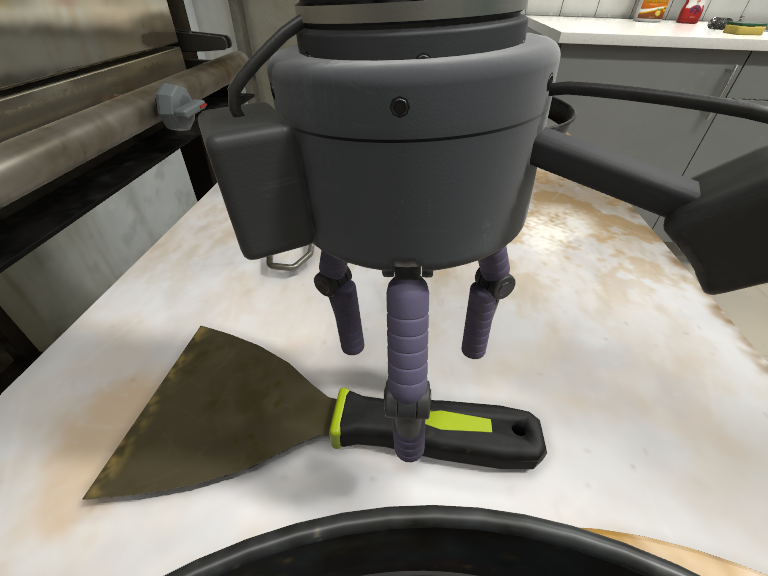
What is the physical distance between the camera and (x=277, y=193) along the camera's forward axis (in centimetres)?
10.0

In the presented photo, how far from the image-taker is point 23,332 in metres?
1.092

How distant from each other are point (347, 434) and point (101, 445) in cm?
14.3

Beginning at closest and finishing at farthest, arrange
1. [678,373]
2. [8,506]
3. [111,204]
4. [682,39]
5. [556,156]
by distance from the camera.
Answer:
[556,156] → [8,506] → [678,373] → [682,39] → [111,204]

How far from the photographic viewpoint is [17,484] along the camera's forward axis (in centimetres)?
19.8

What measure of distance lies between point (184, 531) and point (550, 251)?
0.364m

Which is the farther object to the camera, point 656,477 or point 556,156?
point 656,477

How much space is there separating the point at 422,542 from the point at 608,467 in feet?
0.480

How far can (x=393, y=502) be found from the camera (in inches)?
7.71

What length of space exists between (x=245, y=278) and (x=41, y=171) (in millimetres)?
151

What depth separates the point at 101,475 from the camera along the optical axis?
0.633 ft

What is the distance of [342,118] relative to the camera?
86 mm

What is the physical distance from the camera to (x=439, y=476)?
0.206m

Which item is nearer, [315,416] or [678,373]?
[315,416]

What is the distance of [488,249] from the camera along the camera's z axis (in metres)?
0.111

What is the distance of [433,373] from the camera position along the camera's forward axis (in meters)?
0.260

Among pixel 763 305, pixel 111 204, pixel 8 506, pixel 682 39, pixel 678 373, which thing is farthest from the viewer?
pixel 763 305

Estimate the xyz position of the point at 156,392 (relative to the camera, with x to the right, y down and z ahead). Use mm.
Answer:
(-140, 65, 231)

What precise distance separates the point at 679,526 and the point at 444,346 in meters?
0.158

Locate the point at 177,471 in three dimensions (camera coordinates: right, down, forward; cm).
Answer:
(-10.8, 9.6, 19.5)

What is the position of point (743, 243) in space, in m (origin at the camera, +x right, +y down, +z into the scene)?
(0.079, -0.010, 0.083)

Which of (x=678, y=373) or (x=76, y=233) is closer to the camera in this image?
(x=678, y=373)

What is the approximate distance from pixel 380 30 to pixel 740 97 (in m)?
1.829
